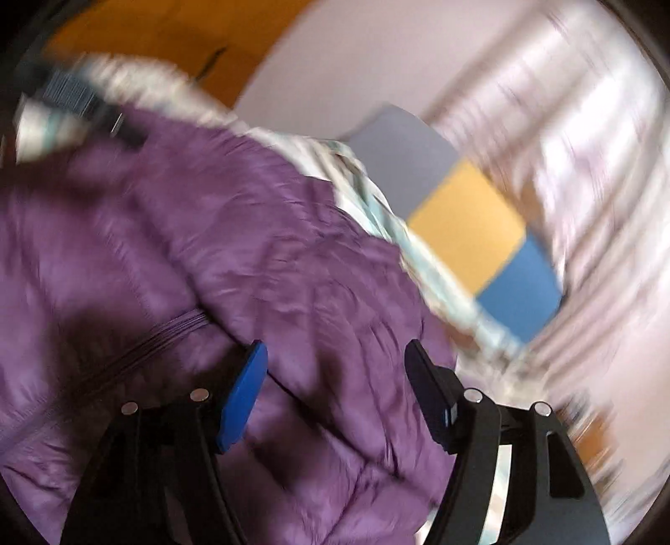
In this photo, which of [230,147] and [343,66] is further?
[343,66]

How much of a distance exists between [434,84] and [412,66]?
0.463 ft

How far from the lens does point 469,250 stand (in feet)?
2.645

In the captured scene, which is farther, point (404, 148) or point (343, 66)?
point (343, 66)

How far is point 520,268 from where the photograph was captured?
0.787 meters

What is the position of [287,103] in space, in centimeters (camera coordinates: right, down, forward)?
(-26.3, -96.5, 115.6)

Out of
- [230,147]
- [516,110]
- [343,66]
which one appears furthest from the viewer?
[343,66]

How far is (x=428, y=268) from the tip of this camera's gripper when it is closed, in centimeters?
75.1

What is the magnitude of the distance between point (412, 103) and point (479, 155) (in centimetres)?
39.2

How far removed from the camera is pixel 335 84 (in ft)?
3.392

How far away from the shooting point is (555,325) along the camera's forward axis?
0.809 meters

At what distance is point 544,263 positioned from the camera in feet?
2.589

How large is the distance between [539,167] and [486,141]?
252mm

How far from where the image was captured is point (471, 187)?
782 millimetres

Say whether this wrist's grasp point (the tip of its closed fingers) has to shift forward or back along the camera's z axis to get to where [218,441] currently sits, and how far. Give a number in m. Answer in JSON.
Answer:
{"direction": "back", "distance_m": 0.069}

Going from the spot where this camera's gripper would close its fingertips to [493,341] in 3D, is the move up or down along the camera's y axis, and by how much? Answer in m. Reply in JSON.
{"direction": "down", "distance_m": 0.191}

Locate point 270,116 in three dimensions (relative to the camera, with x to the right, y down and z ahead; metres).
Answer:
(-0.365, -0.924, 1.210)

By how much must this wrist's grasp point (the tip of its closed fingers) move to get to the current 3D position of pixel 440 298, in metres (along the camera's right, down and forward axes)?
(0.347, 0.023, 0.677)

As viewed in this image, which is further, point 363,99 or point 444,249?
point 363,99

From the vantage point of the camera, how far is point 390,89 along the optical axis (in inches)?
37.73

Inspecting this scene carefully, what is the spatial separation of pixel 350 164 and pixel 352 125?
0.182m

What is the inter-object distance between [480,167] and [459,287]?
519 mm

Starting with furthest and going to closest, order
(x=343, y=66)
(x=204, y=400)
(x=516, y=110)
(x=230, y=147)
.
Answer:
(x=343, y=66) → (x=516, y=110) → (x=230, y=147) → (x=204, y=400)

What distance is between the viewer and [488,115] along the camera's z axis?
777 millimetres

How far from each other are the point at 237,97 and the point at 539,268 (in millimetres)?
1874

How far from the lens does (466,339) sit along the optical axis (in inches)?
29.81

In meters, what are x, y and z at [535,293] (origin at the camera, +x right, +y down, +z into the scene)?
(0.789, 0.051, 0.793)
